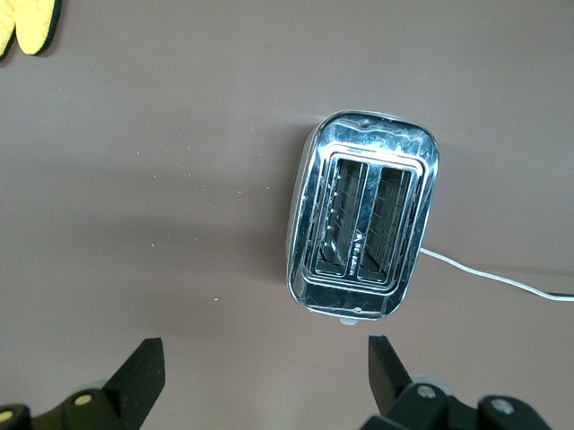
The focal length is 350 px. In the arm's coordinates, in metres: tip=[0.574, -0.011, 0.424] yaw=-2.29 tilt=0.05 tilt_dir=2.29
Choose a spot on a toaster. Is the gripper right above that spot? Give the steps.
Toaster: pixel (364, 229)
Going straight down, the gripper lands at: (281, 210)
Error right in the image ≈ 0.100 m
Error up in the image ≈ 0.001 m
Image right, in the arm's axes = (cos(yaw), sin(yaw)) = (cos(-2.29), sin(-2.29)) = (-0.659, -0.752)
Image up, in the arm's axes = (-sin(yaw), cos(yaw)) = (0.752, -0.659)
Move = error right × image right + error up × image up = 0.100 × (-0.659, -0.752) + 0.001 × (0.752, -0.659) = (-0.065, -0.076) m
Goal = tip + move = (0.574, -0.011) + (-0.065, -0.076) = (0.509, -0.087) m
Distance to move = √((-0.065)² + (-0.076)²) = 0.100 m
Lined up (within 0.02 m)? 0.100 ≥ 0.02, so no
